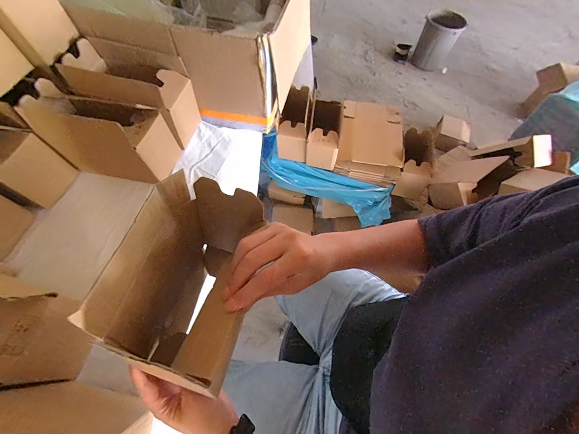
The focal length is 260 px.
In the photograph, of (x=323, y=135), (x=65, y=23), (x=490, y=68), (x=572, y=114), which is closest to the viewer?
(x=65, y=23)

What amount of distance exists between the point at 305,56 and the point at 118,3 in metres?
1.110

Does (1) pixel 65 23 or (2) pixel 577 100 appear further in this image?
(2) pixel 577 100

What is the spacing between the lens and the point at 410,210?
0.909 m

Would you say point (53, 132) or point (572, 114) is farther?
point (572, 114)

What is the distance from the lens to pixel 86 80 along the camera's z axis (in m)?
0.420

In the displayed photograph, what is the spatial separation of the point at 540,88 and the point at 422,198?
4.693 feet

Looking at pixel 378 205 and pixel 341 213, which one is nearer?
pixel 378 205

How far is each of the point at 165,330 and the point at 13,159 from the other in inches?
15.59

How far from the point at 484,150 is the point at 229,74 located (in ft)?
2.854

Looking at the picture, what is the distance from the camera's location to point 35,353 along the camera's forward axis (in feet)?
0.980

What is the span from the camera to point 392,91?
5.665 ft

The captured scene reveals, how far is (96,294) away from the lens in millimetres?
192

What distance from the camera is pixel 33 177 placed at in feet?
1.497

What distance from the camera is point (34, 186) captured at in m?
0.459

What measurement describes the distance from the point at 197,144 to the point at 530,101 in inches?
79.95

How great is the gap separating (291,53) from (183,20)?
3.100 ft

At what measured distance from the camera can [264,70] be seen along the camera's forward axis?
18.72 inches

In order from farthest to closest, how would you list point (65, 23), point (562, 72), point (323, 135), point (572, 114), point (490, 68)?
point (490, 68), point (562, 72), point (572, 114), point (323, 135), point (65, 23)

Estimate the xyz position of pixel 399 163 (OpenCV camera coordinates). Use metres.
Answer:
(0.346, -0.168, 0.812)

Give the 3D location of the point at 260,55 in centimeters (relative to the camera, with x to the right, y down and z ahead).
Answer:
(-5.0, -28.1, 44.8)

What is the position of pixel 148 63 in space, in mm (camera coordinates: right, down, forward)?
(-264, -288, 483)

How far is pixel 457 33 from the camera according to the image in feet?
5.571
